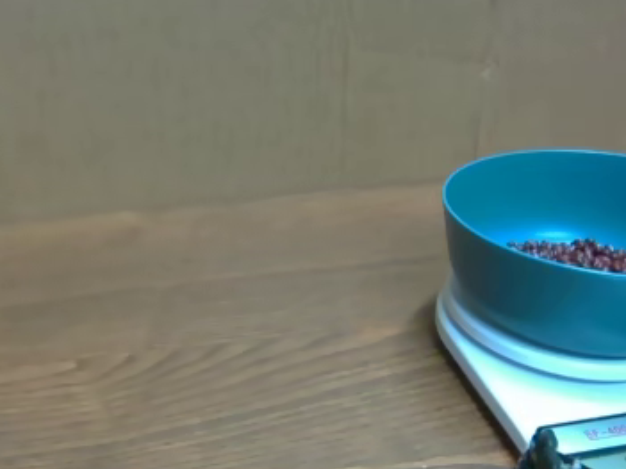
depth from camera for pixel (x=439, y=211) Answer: 585 millimeters.
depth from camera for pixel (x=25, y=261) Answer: 502 millimeters.
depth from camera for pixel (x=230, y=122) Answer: 586 millimeters.
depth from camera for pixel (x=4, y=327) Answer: 410 millimeters.
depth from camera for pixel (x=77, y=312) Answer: 427 millimeters.
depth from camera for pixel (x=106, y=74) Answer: 541 millimeters.
